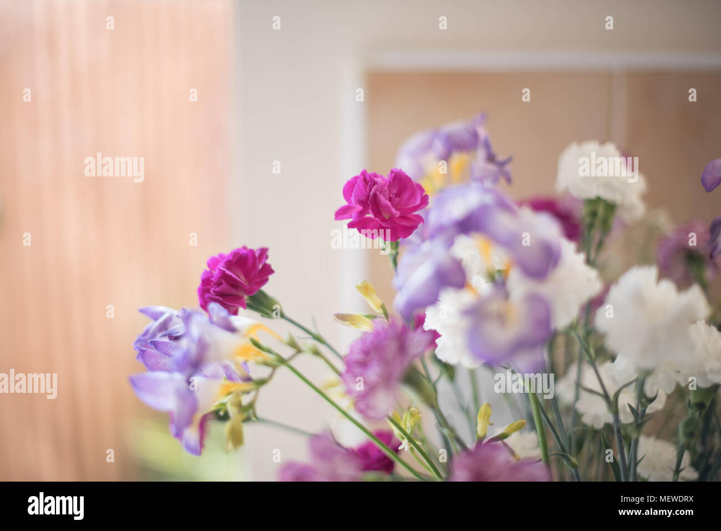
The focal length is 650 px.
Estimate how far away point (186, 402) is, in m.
0.325
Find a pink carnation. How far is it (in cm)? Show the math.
Position in the image: (382, 205)
Edge pixels: (338, 208), (427, 206)
Size in pixels = sqrt((427 - 338)^2 + (208 - 206)^2) = 89 px
Real size ≈ 5.2 cm
Distance from the camera = focal length * real size / size in pixels = 650 * 5.2 / 89 = 38.0 cm
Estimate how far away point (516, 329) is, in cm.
29.0
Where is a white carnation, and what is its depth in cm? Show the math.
Position in the image: (650, 319)
Edge pixels: (595, 315), (702, 318)
Size in pixels = sqrt((702 - 595)^2 + (318 - 315)^2) = 107 px
Real size ≈ 5.4 cm
Distance from the camera = focal length * real size / size in pixels = 650 * 5.4 / 107 = 32.8 cm
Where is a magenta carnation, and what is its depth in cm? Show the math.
Position in the image: (381, 365)
Edge pixels: (355, 410), (405, 325)
Size in pixels = sqrt((405 - 355)^2 + (410 - 325)^2) = 99 px
Real size ≈ 4.9 cm
Distance from the camera = focal length * real size / size in pixels = 650 * 4.9 / 99 = 32.2 cm
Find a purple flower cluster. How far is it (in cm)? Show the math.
Position in the image: (447, 271)
Edge pixels: (442, 191), (536, 364)
Size in pixels = sqrt((536 - 442)^2 + (364 - 191)^2) = 197 px
Real size ≈ 8.9 cm
Distance from the camera = focal length * real size / size in pixels = 650 * 8.9 / 197 = 29.4 cm
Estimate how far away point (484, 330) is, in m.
0.292
